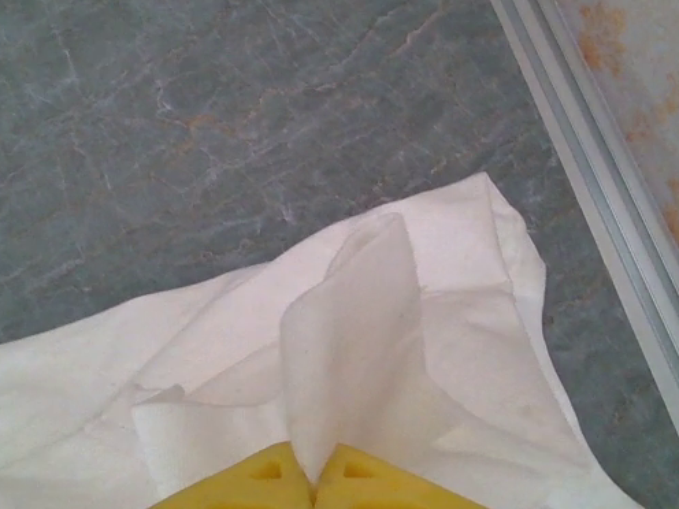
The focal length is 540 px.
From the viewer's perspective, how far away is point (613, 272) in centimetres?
31.0

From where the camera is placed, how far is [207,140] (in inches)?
12.46

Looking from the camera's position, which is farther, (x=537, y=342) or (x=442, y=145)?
(x=442, y=145)

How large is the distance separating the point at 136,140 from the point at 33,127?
0.204ft

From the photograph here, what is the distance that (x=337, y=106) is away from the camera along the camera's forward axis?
32.9 cm

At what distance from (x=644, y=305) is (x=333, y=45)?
240mm

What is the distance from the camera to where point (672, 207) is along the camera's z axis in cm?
35.2

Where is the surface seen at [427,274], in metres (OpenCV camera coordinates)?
(0.044, 0.010, 0.274)

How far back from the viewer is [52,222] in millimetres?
296

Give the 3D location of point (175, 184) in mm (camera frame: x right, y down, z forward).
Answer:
(-95, -41, 307)

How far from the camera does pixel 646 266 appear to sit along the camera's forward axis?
0.314 meters

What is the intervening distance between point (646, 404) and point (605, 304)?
57mm

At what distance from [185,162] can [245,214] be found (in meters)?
0.049

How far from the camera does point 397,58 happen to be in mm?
341

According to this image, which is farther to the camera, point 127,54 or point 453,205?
point 127,54

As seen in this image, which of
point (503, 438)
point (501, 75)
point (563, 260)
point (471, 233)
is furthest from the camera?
point (501, 75)

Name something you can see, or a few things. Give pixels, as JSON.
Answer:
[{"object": "t-shirt", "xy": [422, 342]}]

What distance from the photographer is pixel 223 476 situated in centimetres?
7.6
